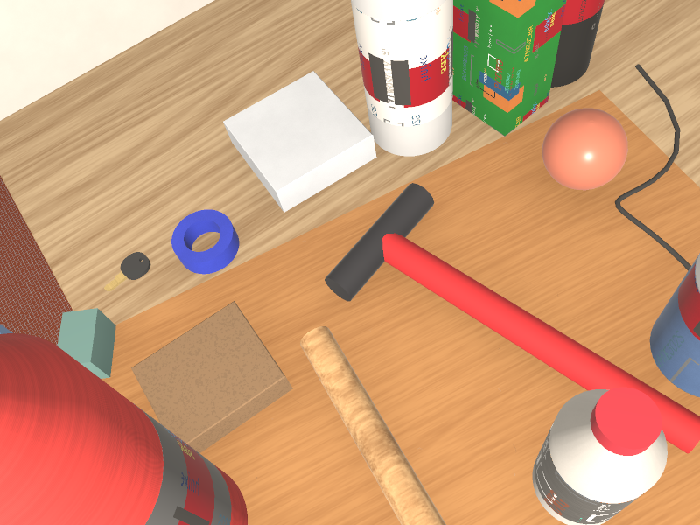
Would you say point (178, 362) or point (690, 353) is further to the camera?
point (178, 362)

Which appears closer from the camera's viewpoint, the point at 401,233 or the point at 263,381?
the point at 263,381

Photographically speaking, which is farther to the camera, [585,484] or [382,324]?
[382,324]

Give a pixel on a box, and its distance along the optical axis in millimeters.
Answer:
(300, 140), 576 millimeters

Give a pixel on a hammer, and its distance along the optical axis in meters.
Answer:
(491, 309), 0.478 meters

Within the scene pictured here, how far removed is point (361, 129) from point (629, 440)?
0.354m

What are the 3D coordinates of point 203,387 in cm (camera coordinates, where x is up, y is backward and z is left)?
(-9.0, -47.3, 10.6)

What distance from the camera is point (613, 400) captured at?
316mm

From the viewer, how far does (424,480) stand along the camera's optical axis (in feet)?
1.468

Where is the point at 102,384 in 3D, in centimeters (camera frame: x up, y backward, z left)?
(-5.3, -28.5, 10.8)

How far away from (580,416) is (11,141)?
1.978 feet

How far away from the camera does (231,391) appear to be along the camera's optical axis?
469 mm

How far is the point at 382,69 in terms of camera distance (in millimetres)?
507

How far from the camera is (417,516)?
413 millimetres

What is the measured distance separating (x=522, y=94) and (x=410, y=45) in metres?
0.128

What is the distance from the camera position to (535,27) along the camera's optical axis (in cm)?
49.9

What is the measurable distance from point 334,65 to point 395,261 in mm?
252

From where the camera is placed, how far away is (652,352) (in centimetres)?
46.5

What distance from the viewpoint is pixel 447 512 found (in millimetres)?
436
